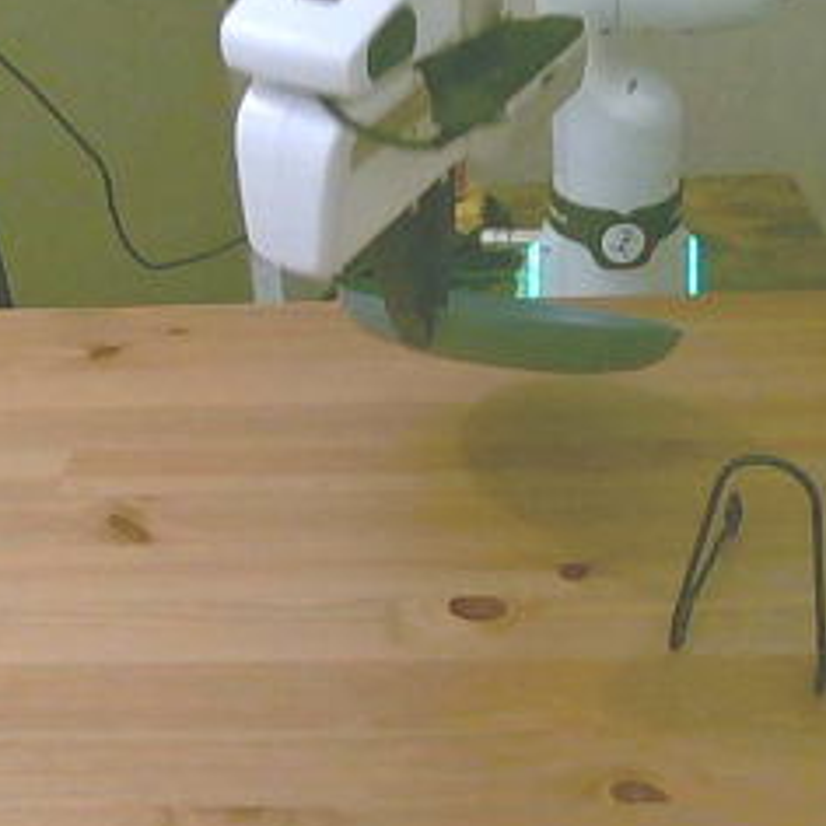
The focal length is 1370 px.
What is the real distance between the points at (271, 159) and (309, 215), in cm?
2.6
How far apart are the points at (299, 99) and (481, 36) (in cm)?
13.3
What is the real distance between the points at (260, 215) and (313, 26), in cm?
8.0
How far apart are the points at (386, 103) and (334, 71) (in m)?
0.065
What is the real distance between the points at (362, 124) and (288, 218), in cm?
5.1
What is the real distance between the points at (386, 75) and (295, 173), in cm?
5.4
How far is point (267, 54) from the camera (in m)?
0.520
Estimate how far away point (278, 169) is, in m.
0.537
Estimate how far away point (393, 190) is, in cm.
59.3
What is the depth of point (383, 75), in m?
0.539
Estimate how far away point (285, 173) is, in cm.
53.6
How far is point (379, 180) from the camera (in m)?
0.580
